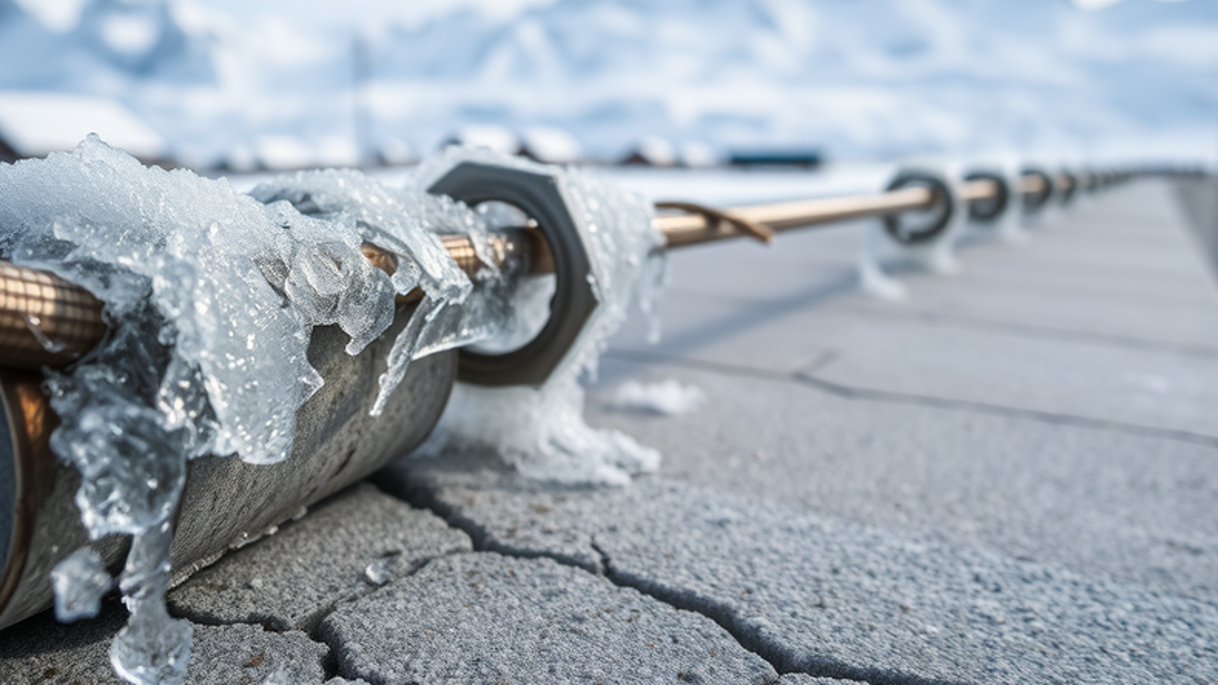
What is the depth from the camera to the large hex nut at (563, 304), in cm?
53.1
